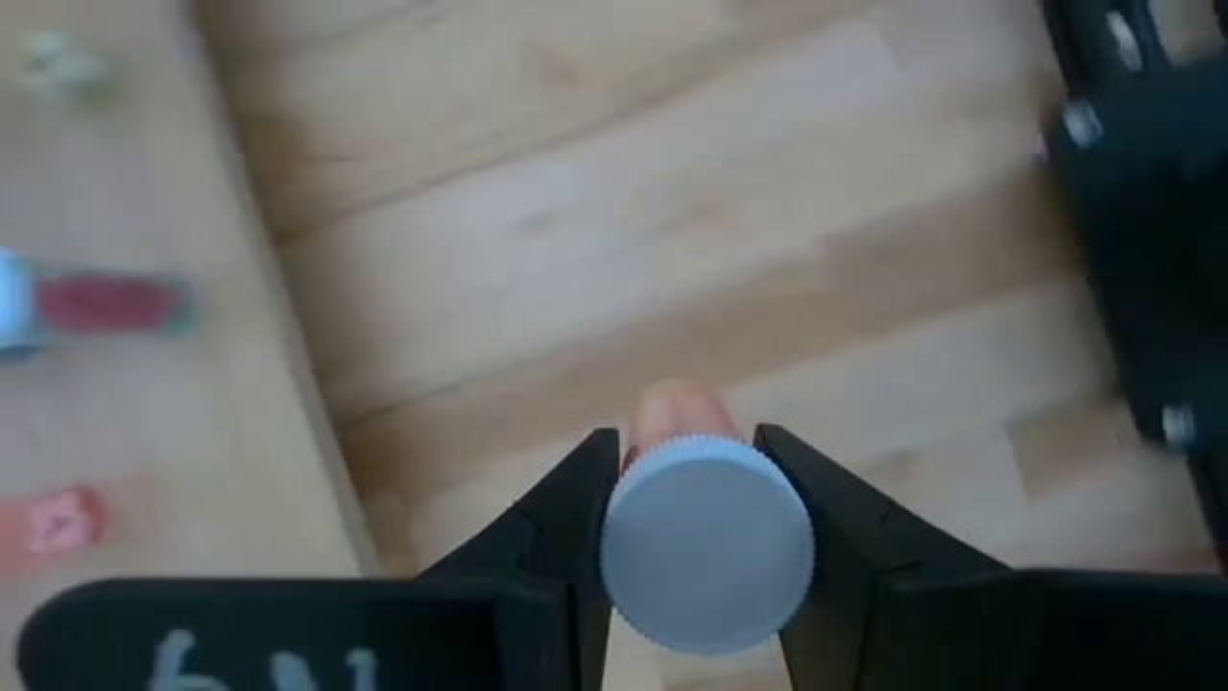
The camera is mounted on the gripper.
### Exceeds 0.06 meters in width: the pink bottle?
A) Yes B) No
B)

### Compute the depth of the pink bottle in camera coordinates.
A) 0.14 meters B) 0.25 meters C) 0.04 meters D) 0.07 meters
D)

